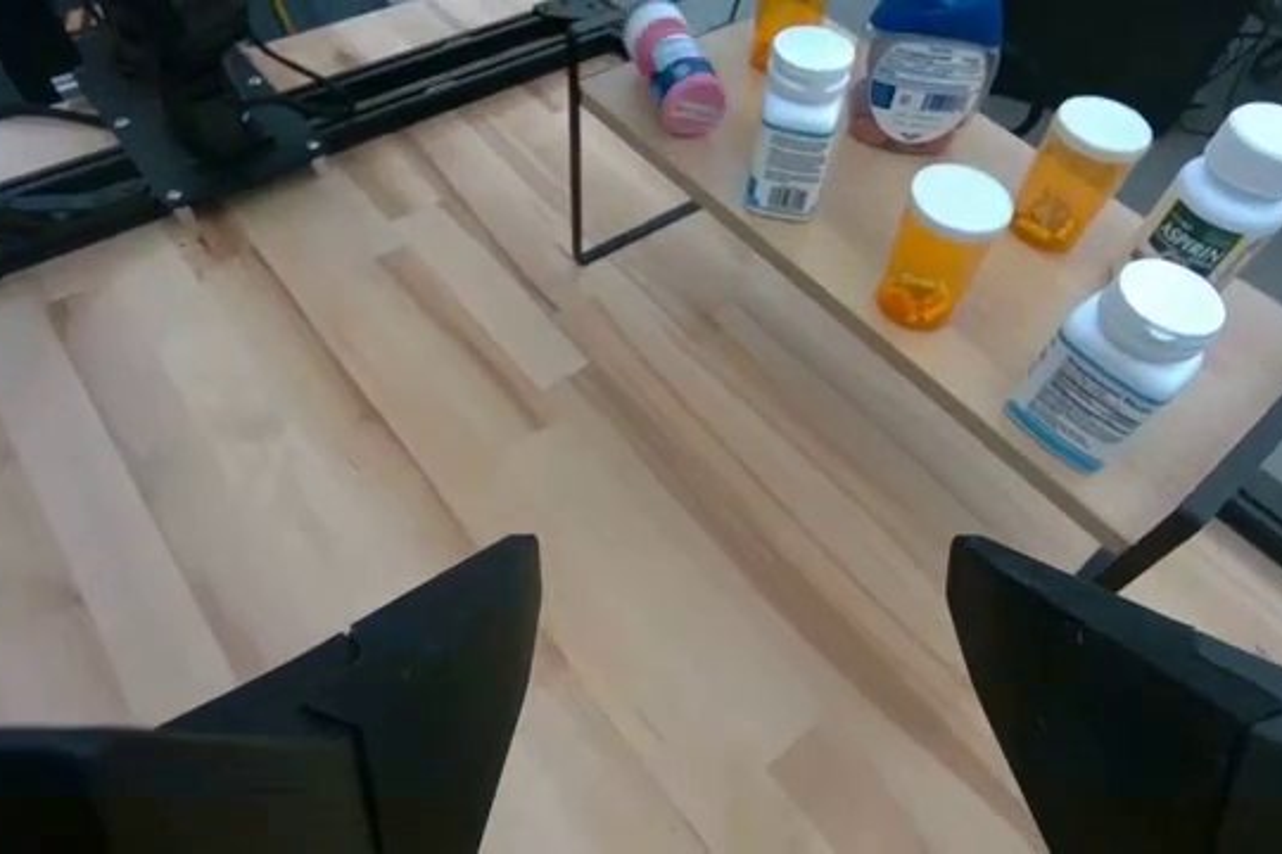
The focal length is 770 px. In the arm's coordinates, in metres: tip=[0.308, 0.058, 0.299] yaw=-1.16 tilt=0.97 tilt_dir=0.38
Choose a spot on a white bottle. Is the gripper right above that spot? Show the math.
White bottle: pixel (1121, 357)
Going straight down, the gripper lands at: (671, 845)
Gap right in the picture ~ 0.161 m
Gap up in the picture ~ 0.142 m
Picture right, in the arm's axes = (cos(yaw), sin(yaw)) = (cos(-1.16), sin(-1.16)) = (0.399, -0.917)
Picture up, in the arm's axes = (-sin(yaw), cos(yaw)) = (0.917, 0.399)
Move = gap right * picture right + gap up * picture up = 0.161 * (0.399, -0.917) + 0.142 * (0.917, 0.399) = (0.194, -0.091) m
Goal = tip + move = (0.308, 0.058) + (0.194, -0.091) = (0.502, -0.033) m
Length of the move = sqrt(0.194**2 + (-0.091)**2) = 0.214 m
Lined up (within 0.02 m)? 0.214 >= 0.02, so no
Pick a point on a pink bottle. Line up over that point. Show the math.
Pink bottle: pixel (677, 72)
Going straight down, the gripper lands at: (671, 845)
Gap right in the picture ~ -0.007 m
Gap up in the picture ~ 0.355 m
Picture right, in the arm's axes = (cos(yaw), sin(yaw)) = (cos(-1.16), sin(-1.16)) = (0.399, -0.917)
Picture up, in the arm's axes = (-sin(yaw), cos(yaw)) = (0.917, 0.399)
Move = gap right * picture right + gap up * picture up = -0.007 * (0.399, -0.917) + 0.355 * (0.917, 0.399) = (0.323, 0.148) m
Goal = tip + move = (0.308, 0.058) + (0.323, 0.148) = (0.631, 0.206) m
Length of the move = sqrt(0.323**2 + 0.148**2) = 0.355 m
Lined up to begin with (within 0.02 m)? 0.355 >= 0.02, so no
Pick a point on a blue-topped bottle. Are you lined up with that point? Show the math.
Blue-topped bottle: pixel (936, 36)
Going straight down, the gripper lands at: (671, 845)
Gap right in the picture ~ 0.126 m
Gap up in the picture ~ 0.347 m
Picture right, in the arm's axes = (cos(yaw), sin(yaw)) = (cos(-1.16), sin(-1.16)) = (0.399, -0.917)
Picture up, in the arm's axes = (-sin(yaw), cos(yaw)) = (0.917, 0.399)
Move = gap right * picture right + gap up * picture up = 0.126 * (0.399, -0.917) + 0.347 * (0.917, 0.399) = (0.368, 0.023) m
Goal = tip + move = (0.308, 0.058) + (0.368, 0.023) = (0.676, 0.081) m
Length of the move = sqrt(0.368**2 + 0.023**2) = 0.369 m
Lined up (within 0.02 m)? 0.369 >= 0.02, so no
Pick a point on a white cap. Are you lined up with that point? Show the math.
White cap: pixel (1268, 153)
Going straight down, the gripper lands at: (671, 845)
Gap right in the picture ~ 0.242 m
Gap up in the picture ~ 0.234 m
Picture right, in the arm's axes = (cos(yaw), sin(yaw)) = (cos(-1.16), sin(-1.16)) = (0.399, -0.917)
Picture up, in the arm's axes = (-sin(yaw), cos(yaw)) = (0.917, 0.399)
Move = gap right * picture right + gap up * picture up = 0.242 * (0.399, -0.917) + 0.234 * (0.917, 0.399) = (0.311, -0.129) m
Goal = tip + move = (0.308, 0.058) + (0.311, -0.129) = (0.619, -0.071) m
Length of the move = sqrt(0.311**2 + (-0.129)**2) = 0.337 m
Lined up (within 0.02 m)? 0.337 >= 0.02, so no
